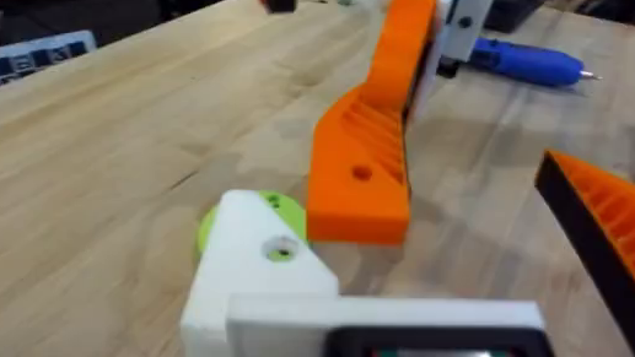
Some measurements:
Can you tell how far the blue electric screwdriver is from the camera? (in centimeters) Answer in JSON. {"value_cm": 58.5}
